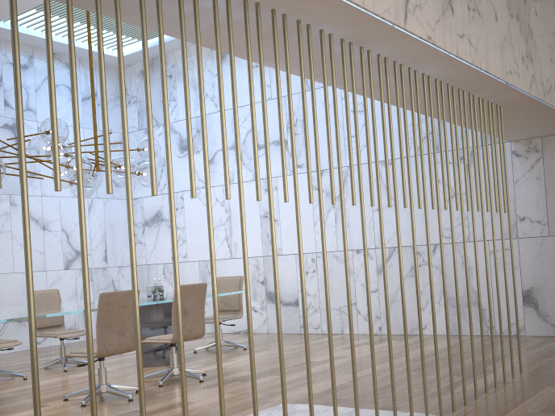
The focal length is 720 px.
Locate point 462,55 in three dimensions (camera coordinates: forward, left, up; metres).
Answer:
(5.18, -1.29, 1.07)

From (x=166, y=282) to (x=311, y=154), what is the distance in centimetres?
371

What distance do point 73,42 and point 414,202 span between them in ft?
26.5

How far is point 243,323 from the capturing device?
11.8 metres

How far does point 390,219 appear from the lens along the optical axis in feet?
34.0

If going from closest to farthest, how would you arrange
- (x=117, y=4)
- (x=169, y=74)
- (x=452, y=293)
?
(x=117, y=4), (x=452, y=293), (x=169, y=74)

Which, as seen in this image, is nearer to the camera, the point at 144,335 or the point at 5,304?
the point at 144,335

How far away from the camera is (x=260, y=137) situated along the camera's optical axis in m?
11.7

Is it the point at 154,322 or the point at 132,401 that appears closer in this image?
the point at 132,401

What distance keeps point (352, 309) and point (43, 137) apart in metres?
5.57

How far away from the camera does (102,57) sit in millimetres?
2665

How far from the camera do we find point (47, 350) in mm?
10941

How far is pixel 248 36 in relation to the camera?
3482mm

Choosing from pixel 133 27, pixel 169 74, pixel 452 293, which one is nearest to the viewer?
pixel 452 293

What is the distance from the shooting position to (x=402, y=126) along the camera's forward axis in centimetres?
1031

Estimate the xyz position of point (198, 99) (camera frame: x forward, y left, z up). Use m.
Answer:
(12.43, 1.38, 1.88)

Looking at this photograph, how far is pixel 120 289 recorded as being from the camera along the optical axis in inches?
510

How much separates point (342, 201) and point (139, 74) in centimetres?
989

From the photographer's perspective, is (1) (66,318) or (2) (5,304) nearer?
(2) (5,304)

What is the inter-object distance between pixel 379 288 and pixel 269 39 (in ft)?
21.8

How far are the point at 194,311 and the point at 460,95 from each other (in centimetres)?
332

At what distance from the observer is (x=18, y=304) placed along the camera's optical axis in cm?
1108

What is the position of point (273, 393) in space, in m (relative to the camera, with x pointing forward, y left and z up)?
(6.30, 0.04, -1.65)
